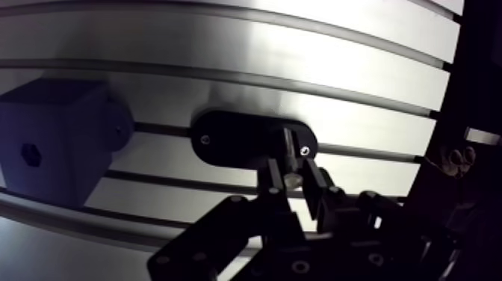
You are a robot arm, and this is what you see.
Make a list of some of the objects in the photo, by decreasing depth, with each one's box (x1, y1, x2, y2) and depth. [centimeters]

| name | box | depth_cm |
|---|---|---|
| scissors | [425, 146, 476, 179] | 129.6 |
| purple plastic box | [0, 79, 134, 207] | 15.5 |

